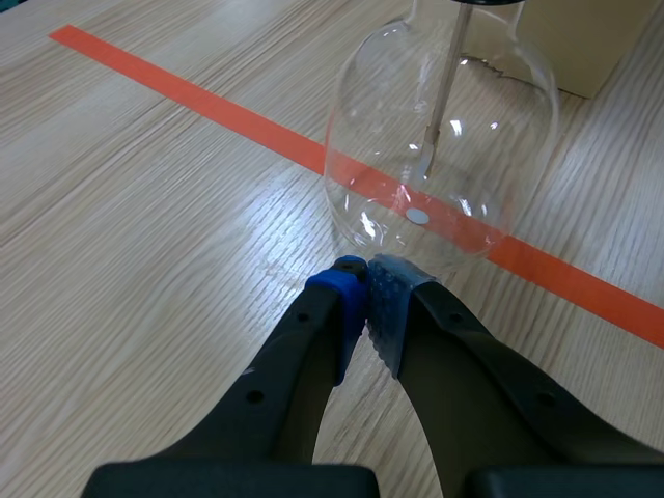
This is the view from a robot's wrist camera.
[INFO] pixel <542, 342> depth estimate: 18 cm
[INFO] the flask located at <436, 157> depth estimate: 24 cm
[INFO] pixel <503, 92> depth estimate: 27 cm
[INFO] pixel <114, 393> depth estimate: 17 cm
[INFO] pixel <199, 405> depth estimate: 17 cm
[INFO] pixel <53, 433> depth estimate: 16 cm
